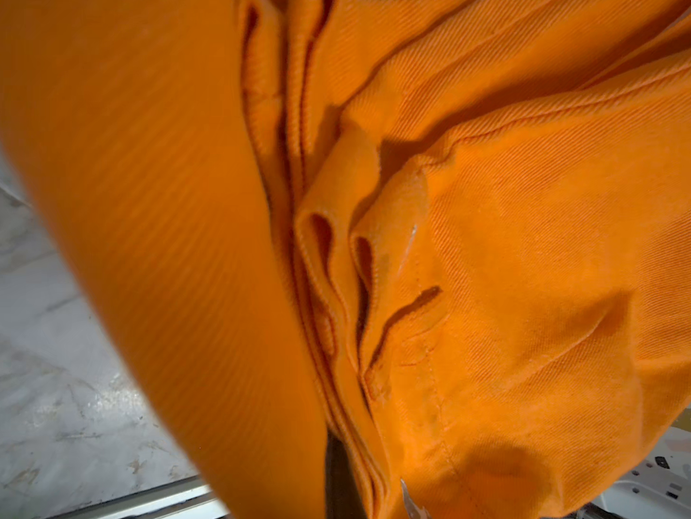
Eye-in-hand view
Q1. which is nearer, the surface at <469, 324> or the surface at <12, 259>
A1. surface at <469, 324>

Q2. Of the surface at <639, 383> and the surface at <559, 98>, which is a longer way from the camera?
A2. surface at <639, 383>

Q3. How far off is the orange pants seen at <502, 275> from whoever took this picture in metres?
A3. 0.135

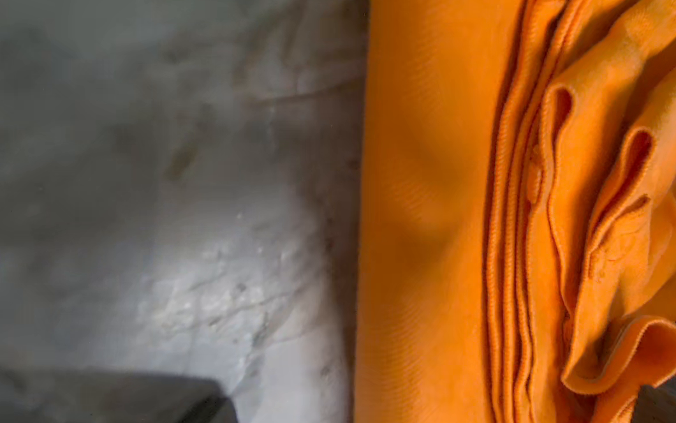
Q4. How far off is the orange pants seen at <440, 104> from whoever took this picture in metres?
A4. 0.088

